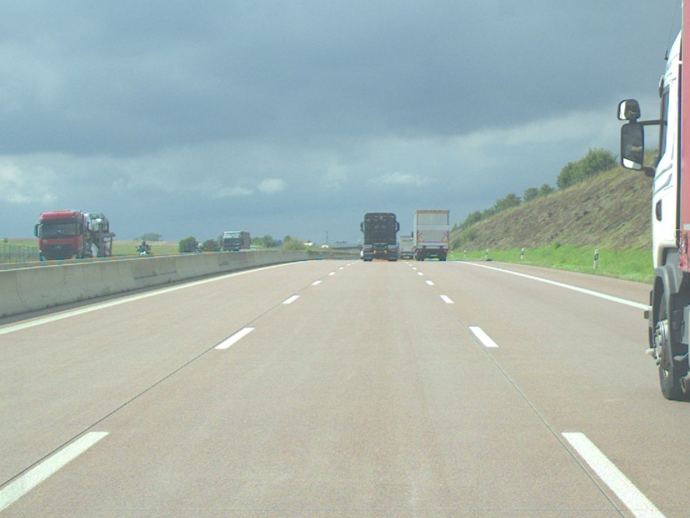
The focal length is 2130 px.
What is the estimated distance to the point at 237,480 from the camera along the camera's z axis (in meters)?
12.9

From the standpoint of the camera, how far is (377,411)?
17798 mm

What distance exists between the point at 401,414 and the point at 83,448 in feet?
11.7

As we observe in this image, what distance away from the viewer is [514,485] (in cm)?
1267

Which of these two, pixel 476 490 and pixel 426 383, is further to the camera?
pixel 426 383

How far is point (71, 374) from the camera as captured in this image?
22150 mm

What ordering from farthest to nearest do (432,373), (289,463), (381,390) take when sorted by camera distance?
(432,373)
(381,390)
(289,463)

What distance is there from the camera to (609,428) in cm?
1642

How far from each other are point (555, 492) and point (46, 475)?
3.15 metres

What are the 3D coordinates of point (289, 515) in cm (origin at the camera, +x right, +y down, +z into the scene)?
(-30, 136, 1139)

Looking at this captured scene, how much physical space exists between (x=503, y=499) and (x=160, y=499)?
6.36 feet

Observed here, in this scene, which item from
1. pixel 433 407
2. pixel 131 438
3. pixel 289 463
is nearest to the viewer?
pixel 289 463

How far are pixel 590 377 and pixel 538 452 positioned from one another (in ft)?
23.5

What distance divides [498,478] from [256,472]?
5.01 ft

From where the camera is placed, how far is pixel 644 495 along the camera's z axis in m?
12.3

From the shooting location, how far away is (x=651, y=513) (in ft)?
37.6

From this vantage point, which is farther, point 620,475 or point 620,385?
point 620,385

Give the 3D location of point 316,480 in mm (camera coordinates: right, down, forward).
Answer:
(-171, 1323, 12800)

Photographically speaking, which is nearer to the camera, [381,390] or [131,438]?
[131,438]

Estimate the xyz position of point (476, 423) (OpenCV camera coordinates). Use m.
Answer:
(1.03, 1.28, 16.70)

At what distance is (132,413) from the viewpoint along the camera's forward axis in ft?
57.4

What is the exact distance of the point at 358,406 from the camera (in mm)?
18251

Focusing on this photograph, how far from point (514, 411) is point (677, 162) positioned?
9.43 feet
